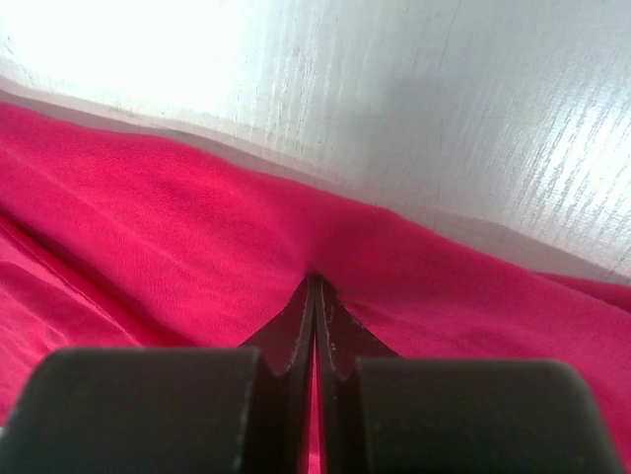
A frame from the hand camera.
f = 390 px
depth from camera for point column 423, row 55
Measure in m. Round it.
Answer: 0.10
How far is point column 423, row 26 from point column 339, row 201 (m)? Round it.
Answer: 0.06
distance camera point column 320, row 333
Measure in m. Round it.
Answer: 0.09
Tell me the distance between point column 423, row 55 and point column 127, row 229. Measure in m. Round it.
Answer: 0.13
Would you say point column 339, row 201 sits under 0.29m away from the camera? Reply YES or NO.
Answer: YES
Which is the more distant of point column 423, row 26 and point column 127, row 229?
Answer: point column 127, row 229
